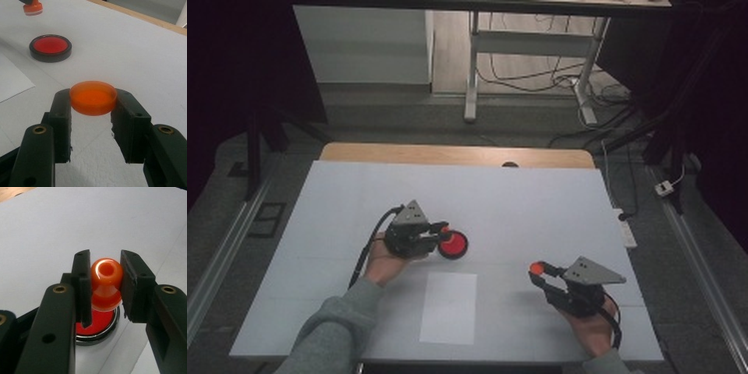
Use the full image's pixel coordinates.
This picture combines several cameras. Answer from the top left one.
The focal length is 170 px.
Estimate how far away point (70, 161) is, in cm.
15.5
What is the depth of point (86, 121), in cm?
18.6
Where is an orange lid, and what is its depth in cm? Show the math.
Pixel: (93, 96)
Edge pixels: (70, 98), (116, 98)
Apparent size = 116 - 70 = 46 px
True size ~ 2.2 cm
Depth = focal length * true size / apparent size = 170 * 2.2 / 46 = 8.1 cm
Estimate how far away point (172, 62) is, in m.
0.278
